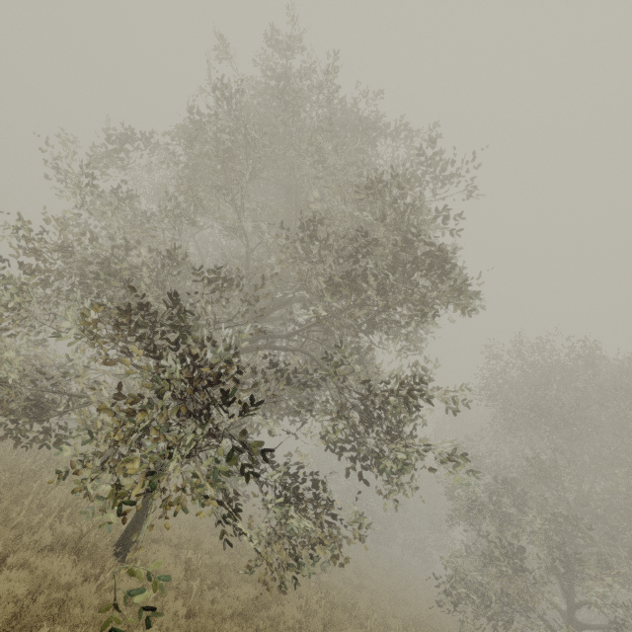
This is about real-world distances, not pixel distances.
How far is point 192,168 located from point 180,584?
11.8 meters

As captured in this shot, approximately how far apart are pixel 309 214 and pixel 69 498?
10670 millimetres

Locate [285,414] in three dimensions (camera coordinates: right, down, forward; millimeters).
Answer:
(-1092, 3564, 11461)

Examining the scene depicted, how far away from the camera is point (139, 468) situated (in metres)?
3.58

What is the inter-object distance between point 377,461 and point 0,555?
7543 mm

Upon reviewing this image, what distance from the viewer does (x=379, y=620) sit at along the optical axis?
11.9 metres

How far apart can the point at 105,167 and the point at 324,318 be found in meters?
8.89

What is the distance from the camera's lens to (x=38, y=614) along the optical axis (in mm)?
4777

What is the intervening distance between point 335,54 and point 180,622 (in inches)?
511

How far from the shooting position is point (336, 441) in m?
6.46

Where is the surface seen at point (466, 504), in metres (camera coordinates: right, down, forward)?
(8.15, 10.19, 17.11)

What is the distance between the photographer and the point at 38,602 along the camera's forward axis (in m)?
4.81

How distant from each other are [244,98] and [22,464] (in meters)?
12.5

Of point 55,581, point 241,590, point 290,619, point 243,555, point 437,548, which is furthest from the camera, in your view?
point 437,548

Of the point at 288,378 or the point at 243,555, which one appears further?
the point at 243,555

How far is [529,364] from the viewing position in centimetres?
1569

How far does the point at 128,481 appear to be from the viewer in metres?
3.34

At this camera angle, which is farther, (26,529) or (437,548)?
(437,548)

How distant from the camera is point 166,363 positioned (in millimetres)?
4281

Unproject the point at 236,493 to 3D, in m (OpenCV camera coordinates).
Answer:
(-1.70, 3.80, 6.77)

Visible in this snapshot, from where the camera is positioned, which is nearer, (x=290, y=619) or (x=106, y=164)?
(x=290, y=619)

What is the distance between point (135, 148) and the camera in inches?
408

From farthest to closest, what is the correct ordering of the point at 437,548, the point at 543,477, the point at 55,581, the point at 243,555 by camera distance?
the point at 437,548, the point at 543,477, the point at 243,555, the point at 55,581
